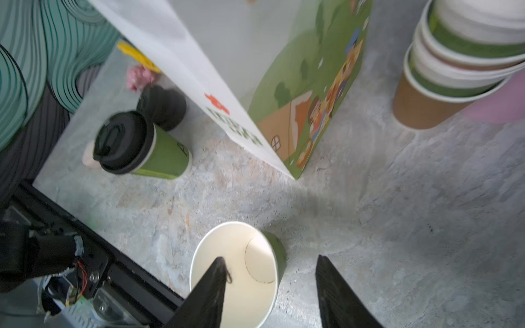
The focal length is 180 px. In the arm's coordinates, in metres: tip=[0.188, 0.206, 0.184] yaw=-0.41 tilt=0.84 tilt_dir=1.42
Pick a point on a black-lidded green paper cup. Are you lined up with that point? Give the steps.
Black-lidded green paper cup: at (142, 148)
Going straight down, the gripper lands at: (303, 243)
Error right in the image ≈ -0.193 m
Error up in the image ≈ 0.112 m
Image right, in the arm's axes = (cos(yaw), sin(yaw)) = (cos(-0.41), sin(-0.41)) = (0.917, -0.399)
Image up, in the arm's axes = (-sin(yaw), cos(yaw)) = (0.399, 0.917)
Move = error right × image right + error up × image up = -0.193 × (0.917, -0.399) + 0.112 × (0.399, 0.917) = (-0.132, 0.180) m
Goal = tip + move = (0.188, 0.206) + (-0.132, 0.180) = (0.056, 0.386) m
Distance to move = √((-0.132)² + 0.180²) = 0.223 m
Lined up (within 0.02 m)? 0.223 ≥ 0.02, so no
